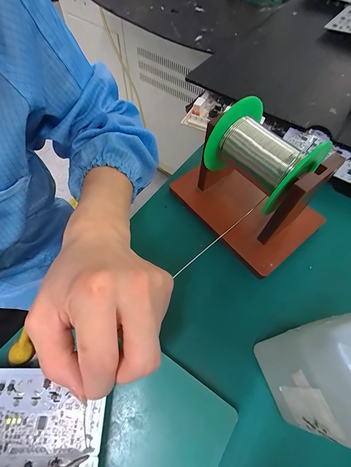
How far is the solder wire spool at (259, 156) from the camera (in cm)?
20.3
